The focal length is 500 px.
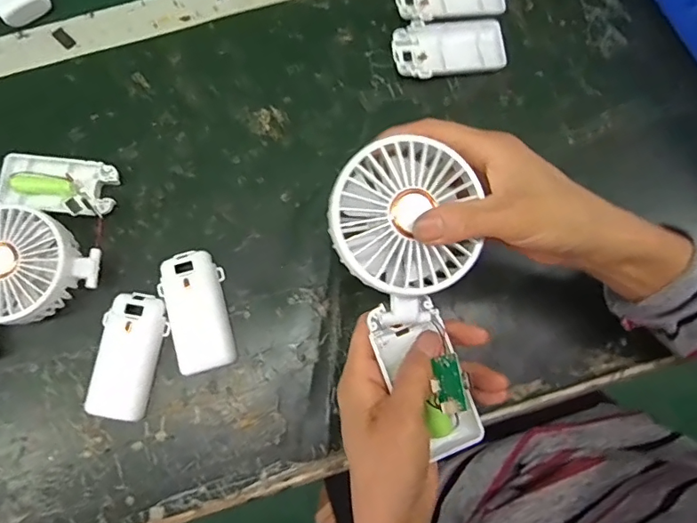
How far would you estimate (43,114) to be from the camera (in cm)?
44.2

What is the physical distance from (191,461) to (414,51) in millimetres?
387

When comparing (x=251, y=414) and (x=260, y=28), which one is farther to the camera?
(x=260, y=28)

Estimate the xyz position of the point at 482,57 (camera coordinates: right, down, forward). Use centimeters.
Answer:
(11.8, -18.0, 44.4)

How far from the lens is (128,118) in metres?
0.440

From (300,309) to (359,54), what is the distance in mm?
235

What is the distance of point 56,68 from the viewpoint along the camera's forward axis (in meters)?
0.453

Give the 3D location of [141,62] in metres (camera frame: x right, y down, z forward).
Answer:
(-0.185, -0.178, 0.451)

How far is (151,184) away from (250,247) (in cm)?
10.2

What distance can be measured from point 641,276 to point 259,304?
0.879 ft

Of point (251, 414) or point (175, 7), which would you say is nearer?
point (251, 414)

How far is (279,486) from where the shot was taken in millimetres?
378

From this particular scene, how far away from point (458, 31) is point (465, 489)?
1.308ft

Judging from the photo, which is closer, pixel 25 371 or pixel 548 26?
pixel 25 371

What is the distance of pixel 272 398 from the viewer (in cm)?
38.9

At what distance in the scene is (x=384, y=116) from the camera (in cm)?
44.0

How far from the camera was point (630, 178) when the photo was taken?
0.435 metres

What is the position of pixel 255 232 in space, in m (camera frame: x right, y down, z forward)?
(-0.077, -0.024, 0.416)

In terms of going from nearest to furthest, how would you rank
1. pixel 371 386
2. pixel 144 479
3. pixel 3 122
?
pixel 371 386 < pixel 144 479 < pixel 3 122

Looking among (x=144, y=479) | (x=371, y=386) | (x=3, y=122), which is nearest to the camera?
(x=371, y=386)

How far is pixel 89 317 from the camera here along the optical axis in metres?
0.398

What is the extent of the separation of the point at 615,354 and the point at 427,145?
242mm

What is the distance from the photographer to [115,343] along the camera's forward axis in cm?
38.6
